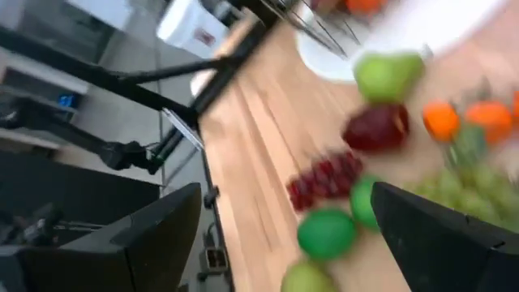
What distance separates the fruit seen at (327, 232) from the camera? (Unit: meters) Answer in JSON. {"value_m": 0.332}
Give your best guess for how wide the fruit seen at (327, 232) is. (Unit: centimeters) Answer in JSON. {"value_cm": 7.7}
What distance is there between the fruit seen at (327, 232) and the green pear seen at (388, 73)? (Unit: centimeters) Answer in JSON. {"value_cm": 21.5}
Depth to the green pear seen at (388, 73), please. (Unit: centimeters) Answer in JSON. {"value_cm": 32.9}
